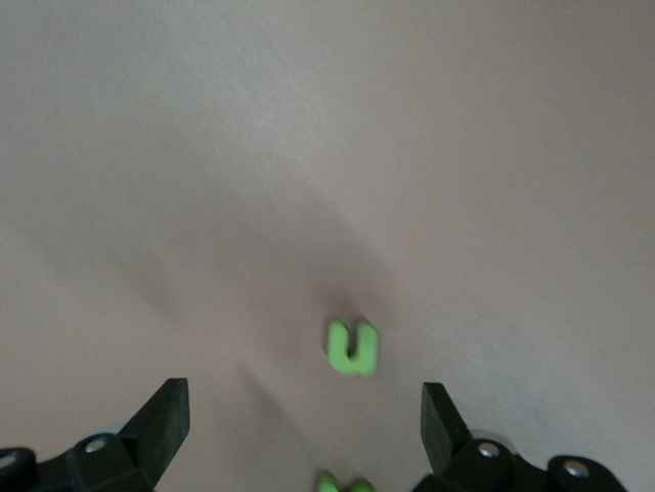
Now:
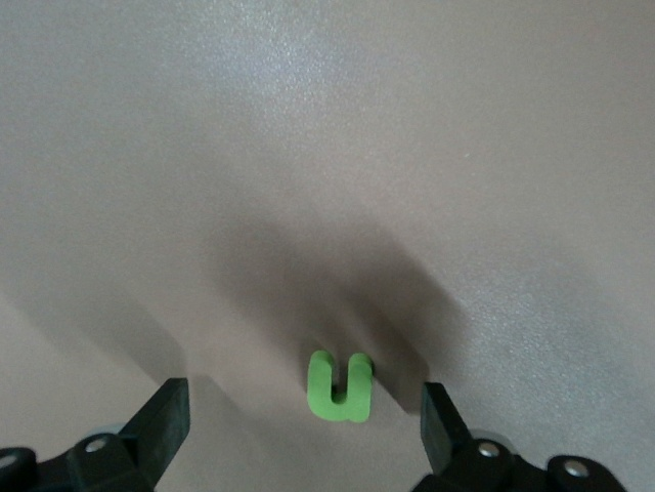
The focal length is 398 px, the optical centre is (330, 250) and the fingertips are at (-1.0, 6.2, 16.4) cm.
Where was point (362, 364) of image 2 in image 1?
[370, 331]
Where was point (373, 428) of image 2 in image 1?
[378, 384]
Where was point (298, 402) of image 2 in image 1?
[318, 360]
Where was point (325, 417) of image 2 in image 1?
[343, 373]
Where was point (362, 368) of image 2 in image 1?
[370, 334]
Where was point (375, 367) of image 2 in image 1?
[379, 336]
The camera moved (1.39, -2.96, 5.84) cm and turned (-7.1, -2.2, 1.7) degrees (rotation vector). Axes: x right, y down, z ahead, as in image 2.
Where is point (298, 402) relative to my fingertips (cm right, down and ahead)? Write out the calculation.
Match in image 1: (318, 360)
Lens distortion: small
Corrected for the turn = (318, 360) rotated by (7.1, 2.2, -1.7) degrees = (336, 308)
Disparity in y = 308 − 402 = -94 px
Pixels from centre = 308 − 250 = 58 px
Depth = (focal length × move down − pixels from centre × move ahead) / disparity = (398 × (-2.96) − 58 × 5.84) / (-94) = (-1178.08 − 338.72) / (-94) = -1516.8 / (-94) = 16.1 cm
Right of the camera = (x − centre x) × depth / focal length = (298 − 330) × 16.1 / 398 = -1.3 cm
Down from the camera = (y − centre y) × depth / focal length = (402 − 250) × 16.1 / 398 = 6.1 cm
Offset = (right, down, depth) − fingertips = (-1.3, 6.1, 16.1) − (-1.0, 6.2, 16.4) = (-0.3, -0.1, -0.3) cm
Between the fingers? yes
